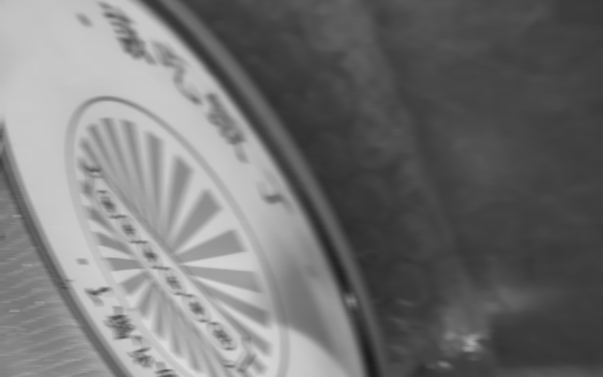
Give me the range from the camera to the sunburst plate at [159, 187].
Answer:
12.4 centimeters
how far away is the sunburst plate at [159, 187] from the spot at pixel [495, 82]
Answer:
10.1 centimeters
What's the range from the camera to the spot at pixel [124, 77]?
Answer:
10.7 centimeters
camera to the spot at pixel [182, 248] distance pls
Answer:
13.1 centimeters
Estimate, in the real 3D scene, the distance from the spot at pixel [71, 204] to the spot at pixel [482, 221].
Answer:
16.6 centimeters
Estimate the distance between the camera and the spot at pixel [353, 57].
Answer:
7.3 centimeters
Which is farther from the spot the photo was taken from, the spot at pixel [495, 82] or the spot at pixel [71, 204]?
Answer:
The spot at pixel [71, 204]
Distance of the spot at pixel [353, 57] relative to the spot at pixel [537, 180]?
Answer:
3.8 centimeters
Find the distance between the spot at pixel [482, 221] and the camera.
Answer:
7.1 centimeters
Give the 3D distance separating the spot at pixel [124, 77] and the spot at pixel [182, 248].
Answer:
5.4 centimeters
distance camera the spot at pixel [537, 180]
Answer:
6.2 centimeters
